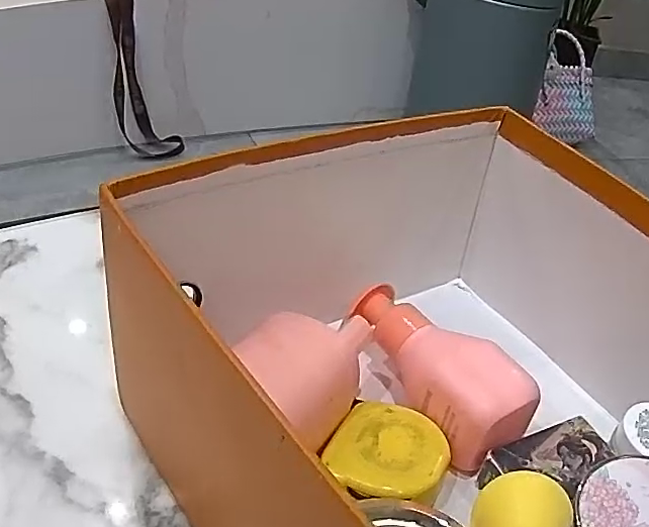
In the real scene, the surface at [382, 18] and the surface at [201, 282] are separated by 1.185 m, point to point.
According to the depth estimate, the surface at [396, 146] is 0.344 m from the camera.
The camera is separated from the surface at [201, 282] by 0.327 m.
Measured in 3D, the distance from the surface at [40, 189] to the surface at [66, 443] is 1.014 m.
